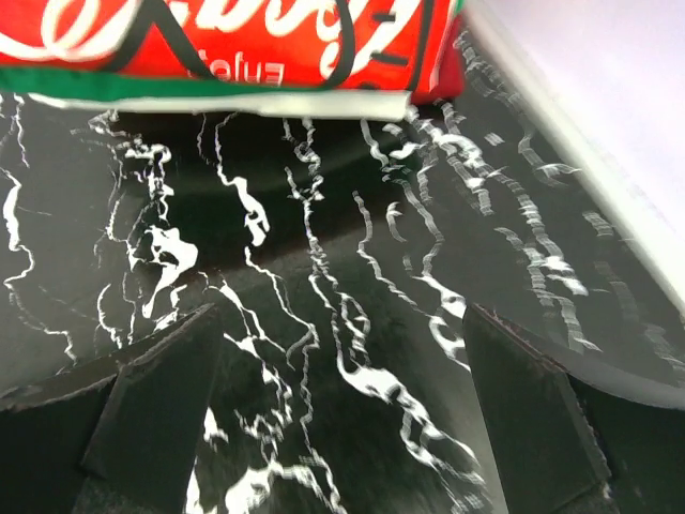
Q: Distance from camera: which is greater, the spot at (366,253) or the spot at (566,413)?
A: the spot at (366,253)
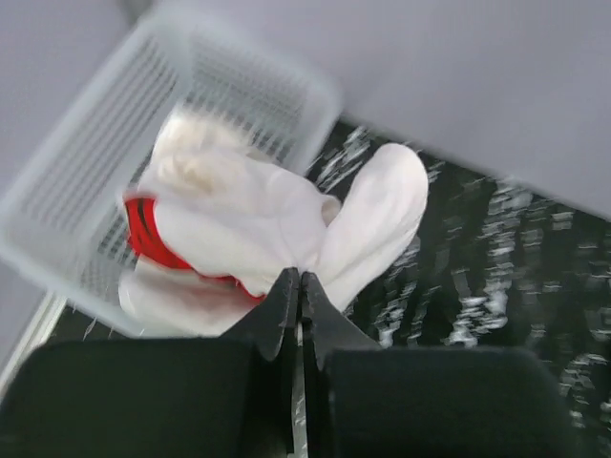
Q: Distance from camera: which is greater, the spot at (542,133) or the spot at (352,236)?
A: the spot at (542,133)
